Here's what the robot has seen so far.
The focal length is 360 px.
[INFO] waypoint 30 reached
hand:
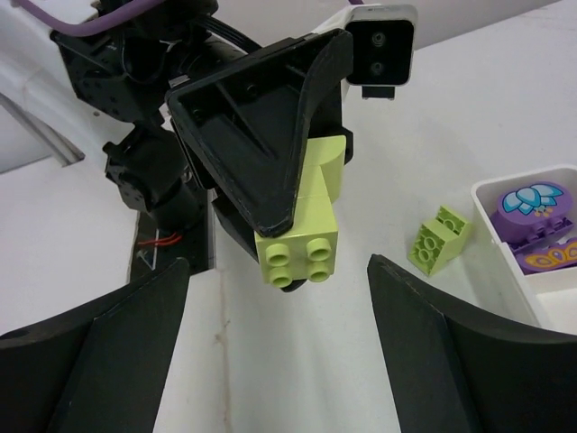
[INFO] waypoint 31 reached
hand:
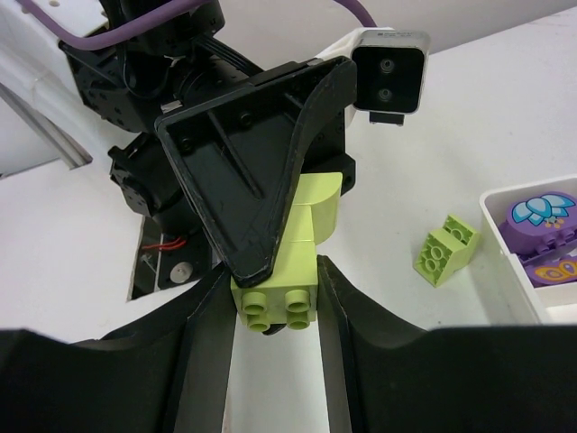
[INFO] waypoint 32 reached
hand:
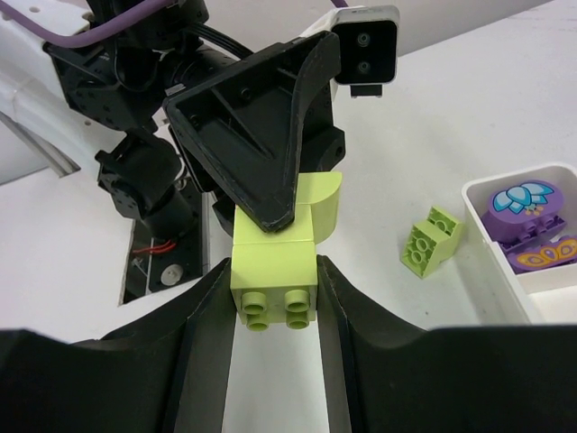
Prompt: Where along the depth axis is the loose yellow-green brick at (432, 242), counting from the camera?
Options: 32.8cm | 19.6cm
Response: 32.8cm

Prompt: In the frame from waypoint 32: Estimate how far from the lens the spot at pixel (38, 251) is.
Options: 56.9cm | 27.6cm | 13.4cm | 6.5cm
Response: 56.9cm

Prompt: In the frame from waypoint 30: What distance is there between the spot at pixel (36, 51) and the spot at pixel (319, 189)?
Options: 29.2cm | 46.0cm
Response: 29.2cm

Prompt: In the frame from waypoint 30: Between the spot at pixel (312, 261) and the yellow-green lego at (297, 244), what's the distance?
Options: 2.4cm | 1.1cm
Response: 1.1cm

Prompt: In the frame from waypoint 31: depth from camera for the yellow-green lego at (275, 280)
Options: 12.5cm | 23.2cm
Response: 12.5cm

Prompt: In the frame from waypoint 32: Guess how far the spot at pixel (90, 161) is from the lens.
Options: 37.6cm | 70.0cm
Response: 37.6cm

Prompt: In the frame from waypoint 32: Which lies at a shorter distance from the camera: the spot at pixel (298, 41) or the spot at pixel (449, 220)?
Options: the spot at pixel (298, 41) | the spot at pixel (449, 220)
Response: the spot at pixel (298, 41)

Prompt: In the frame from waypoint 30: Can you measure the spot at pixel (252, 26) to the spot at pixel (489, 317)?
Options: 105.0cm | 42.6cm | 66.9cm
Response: 66.9cm

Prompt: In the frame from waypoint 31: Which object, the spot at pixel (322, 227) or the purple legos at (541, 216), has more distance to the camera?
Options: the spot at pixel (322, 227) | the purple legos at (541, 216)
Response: the purple legos at (541, 216)

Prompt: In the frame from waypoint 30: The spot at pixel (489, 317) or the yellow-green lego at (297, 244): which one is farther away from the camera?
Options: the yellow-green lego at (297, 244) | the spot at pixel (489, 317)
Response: the yellow-green lego at (297, 244)

